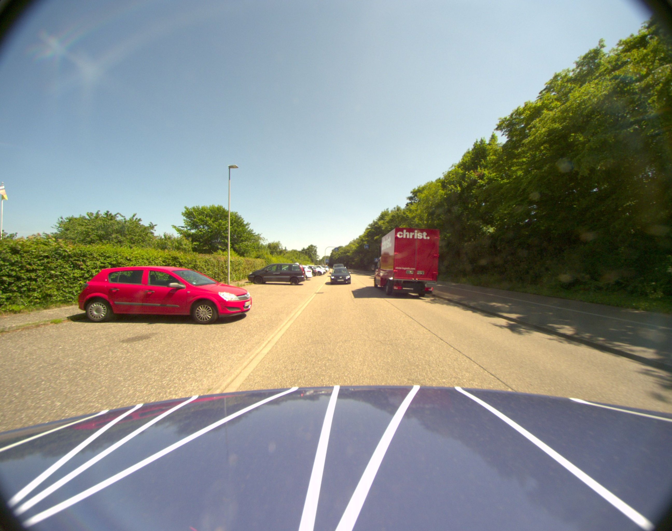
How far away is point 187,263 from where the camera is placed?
514 inches

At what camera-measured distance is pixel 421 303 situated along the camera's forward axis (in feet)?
38.1

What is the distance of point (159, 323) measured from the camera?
21.8 ft

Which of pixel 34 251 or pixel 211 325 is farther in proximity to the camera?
pixel 34 251

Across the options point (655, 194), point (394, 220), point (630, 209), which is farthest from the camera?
point (394, 220)

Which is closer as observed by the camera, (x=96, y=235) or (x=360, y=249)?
(x=96, y=235)

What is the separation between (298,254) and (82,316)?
5710cm

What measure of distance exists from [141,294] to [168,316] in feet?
2.93

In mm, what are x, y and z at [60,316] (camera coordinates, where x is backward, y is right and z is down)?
(-6699, -7875, 1380)

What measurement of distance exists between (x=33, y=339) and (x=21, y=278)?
267cm

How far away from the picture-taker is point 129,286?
21.1ft

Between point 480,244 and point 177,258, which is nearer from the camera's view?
point 177,258

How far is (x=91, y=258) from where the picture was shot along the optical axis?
804cm

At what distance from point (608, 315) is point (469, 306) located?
4.08 metres

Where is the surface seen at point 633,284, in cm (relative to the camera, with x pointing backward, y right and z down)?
(-898, 1127, 60)

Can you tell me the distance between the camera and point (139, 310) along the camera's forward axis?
5.87 m

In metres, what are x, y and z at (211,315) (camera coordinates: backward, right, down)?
(-5.95, -3.18, 1.20)

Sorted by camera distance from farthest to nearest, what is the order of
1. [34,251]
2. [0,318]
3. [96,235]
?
[96,235]
[34,251]
[0,318]

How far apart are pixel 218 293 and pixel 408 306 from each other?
7.50 metres

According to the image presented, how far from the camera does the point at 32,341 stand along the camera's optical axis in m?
4.94

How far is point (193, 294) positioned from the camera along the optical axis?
605cm

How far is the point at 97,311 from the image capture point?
585 centimetres

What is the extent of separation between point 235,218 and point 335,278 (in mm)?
20421
